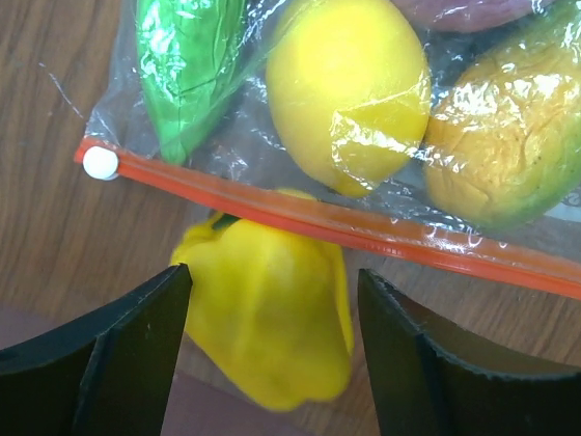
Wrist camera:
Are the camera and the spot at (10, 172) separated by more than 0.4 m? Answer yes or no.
No
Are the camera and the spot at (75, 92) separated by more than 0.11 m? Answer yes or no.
Yes
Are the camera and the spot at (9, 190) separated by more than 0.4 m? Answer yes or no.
No
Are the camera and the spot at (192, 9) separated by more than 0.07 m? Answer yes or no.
Yes
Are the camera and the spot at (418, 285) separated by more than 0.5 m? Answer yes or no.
No
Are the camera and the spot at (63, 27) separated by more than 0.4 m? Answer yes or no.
No
